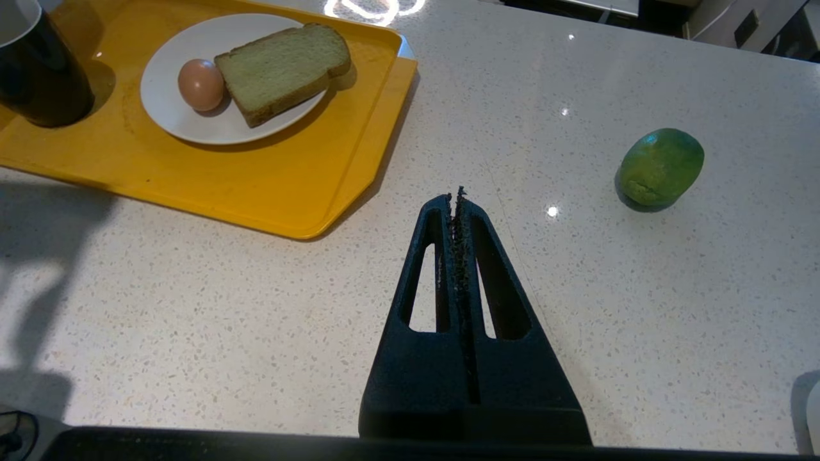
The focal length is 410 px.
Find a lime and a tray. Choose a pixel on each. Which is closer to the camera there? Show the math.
Lime: pixel (662, 164), depth ≈ 33.5 cm
Tray: pixel (274, 184), depth ≈ 38.0 cm
Comparison: 33.5 < 38.0
Closer to the camera: lime
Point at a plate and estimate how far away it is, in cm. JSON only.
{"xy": [220, 34], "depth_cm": 46.2}
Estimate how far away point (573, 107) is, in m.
0.447
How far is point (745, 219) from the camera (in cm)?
38.5
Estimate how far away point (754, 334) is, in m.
0.330
